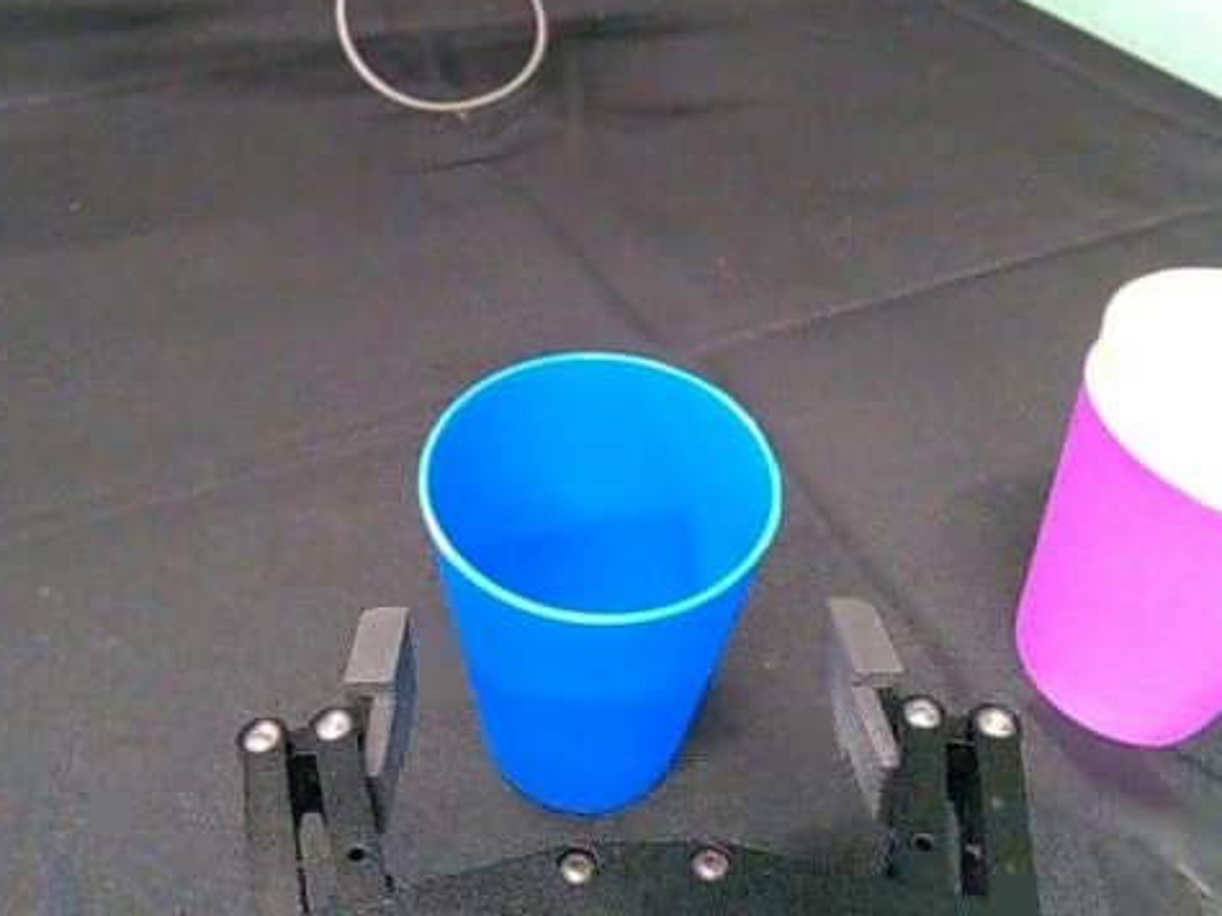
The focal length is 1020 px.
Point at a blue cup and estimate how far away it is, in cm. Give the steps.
Position in the image: (603, 492)
Opposite edges: (488, 742), (655, 364)
Apparent size = √((655 − 488)² + (742 − 364)²) = 413 px
True size ≈ 8.5 cm
Distance from the camera = focal length × true size ÷ apparent size = 1020 × 8.5 ÷ 413 = 21.0 cm
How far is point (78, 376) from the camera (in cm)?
31.8
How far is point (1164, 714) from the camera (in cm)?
21.6
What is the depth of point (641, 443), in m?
0.212
